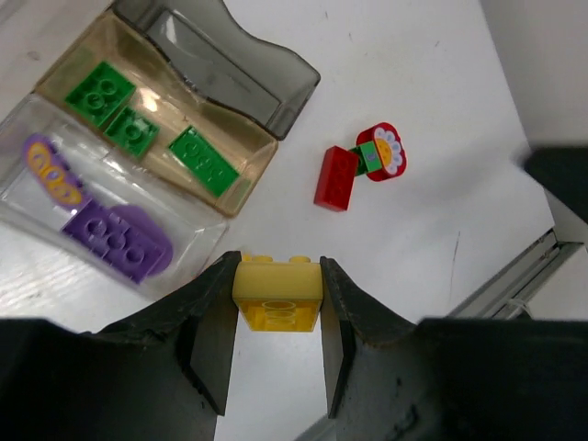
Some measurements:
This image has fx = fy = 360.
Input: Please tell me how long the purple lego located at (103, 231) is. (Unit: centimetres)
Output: Around 6.3 centimetres
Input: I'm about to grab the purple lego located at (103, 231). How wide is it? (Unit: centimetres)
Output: Around 3.1 centimetres
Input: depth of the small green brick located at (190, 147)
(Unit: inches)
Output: Around 12.9 inches
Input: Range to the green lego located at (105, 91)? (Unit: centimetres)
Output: Around 29.2 centimetres
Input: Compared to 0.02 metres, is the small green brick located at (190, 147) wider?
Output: Yes
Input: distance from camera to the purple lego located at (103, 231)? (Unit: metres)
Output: Around 0.253 metres
